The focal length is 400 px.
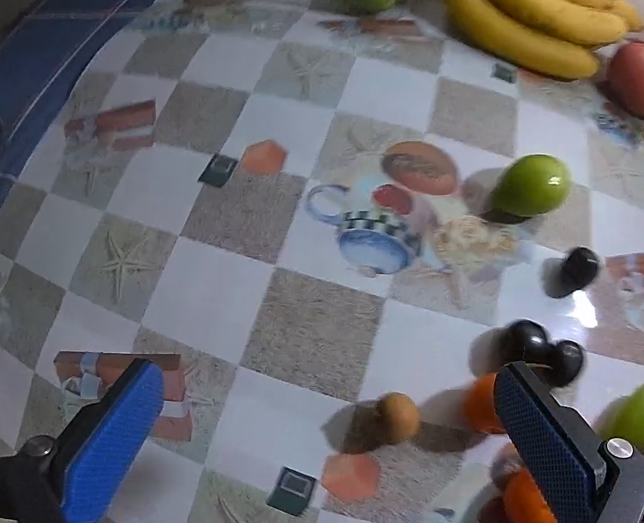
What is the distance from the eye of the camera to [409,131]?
10.38 inches

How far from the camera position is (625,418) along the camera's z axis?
167 mm

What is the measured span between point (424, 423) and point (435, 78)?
0.249 meters

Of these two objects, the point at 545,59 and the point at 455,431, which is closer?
the point at 455,431

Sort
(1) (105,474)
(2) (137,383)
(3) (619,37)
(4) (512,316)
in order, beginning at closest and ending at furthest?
(1) (105,474) < (2) (137,383) < (4) (512,316) < (3) (619,37)

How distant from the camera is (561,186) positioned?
0.211m

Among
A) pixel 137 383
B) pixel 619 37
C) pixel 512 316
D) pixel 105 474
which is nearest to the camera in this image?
pixel 105 474

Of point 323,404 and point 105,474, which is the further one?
point 323,404

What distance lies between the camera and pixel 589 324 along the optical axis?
0.211 m

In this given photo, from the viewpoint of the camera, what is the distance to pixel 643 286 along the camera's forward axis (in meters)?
0.217

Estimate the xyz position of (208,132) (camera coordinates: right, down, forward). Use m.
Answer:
(-0.082, -0.093, 0.269)

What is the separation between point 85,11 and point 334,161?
405 mm

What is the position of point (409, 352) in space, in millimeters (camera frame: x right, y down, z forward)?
(49, 51, 213)

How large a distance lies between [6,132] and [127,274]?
0.797 feet

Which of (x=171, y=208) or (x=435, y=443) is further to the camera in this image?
(x=171, y=208)

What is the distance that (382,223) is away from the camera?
0.240 m

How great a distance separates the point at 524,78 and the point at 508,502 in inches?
12.50

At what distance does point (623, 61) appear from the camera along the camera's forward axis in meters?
0.247

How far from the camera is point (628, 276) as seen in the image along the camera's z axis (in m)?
0.220

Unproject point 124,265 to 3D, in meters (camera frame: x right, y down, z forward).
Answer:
(-0.128, 0.003, 0.235)

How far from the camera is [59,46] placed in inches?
13.14

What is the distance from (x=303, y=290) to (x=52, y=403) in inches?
7.16

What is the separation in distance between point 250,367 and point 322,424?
5.0cm
